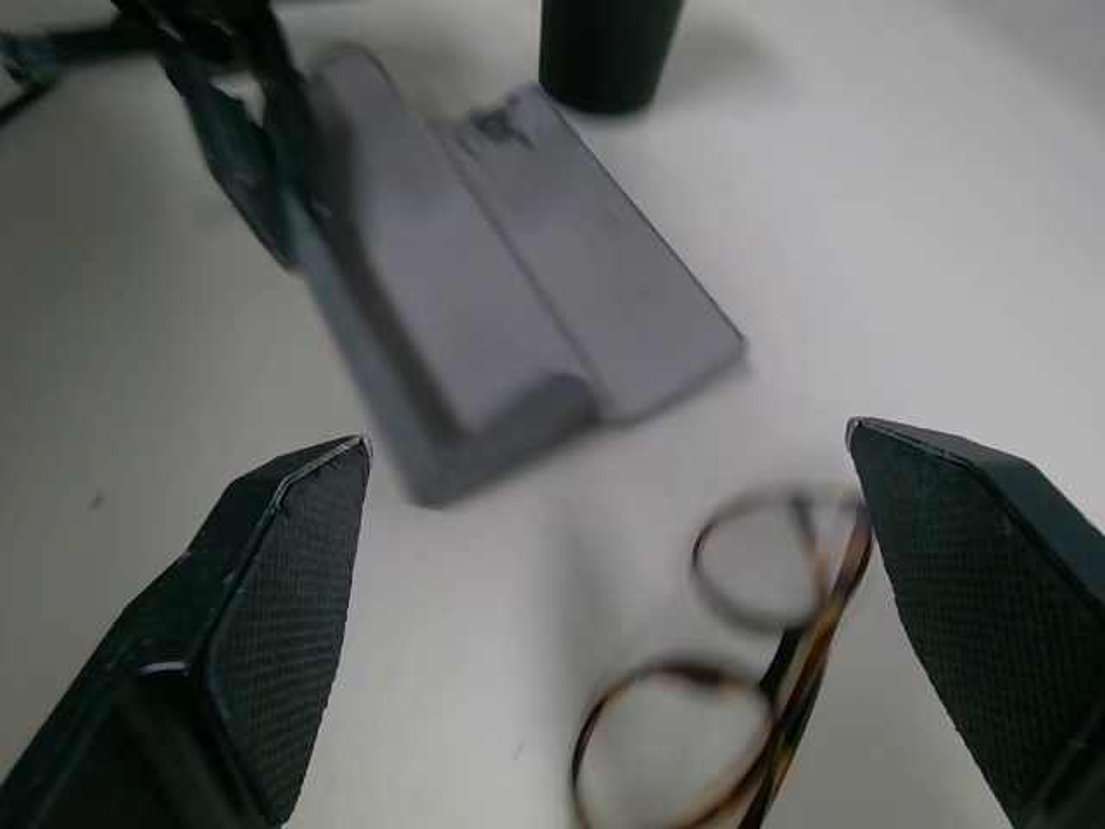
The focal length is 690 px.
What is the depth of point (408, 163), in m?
0.237
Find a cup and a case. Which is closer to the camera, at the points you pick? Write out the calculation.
Cup: at (608, 49), depth ≈ 29.7 cm
Case: at (520, 278), depth ≈ 21.6 cm
Compare the depths: 21.6 < 29.7
Closer: case
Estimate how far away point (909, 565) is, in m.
0.086
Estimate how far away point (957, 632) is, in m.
0.076
